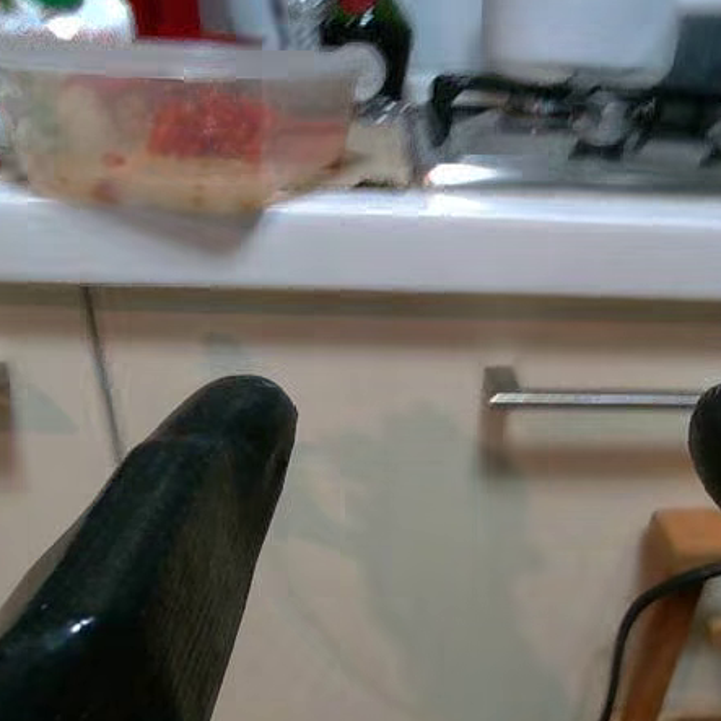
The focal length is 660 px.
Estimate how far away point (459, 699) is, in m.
0.44
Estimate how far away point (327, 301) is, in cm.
31.1
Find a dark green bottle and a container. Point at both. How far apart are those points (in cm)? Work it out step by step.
Dark green bottle: at (367, 13), depth ~ 65.8 cm
Container: at (210, 127), depth ~ 25.0 cm
Difference across the image ~ 25.5 cm
Depth difference = 65.8 - 25.0 = 40.8 cm
Straight-line distance = sqrt(difference across the image**2 + depth difference**2) = sqrt(25.5**2 + 40.8**2) = 48.1 cm
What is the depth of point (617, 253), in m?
0.29
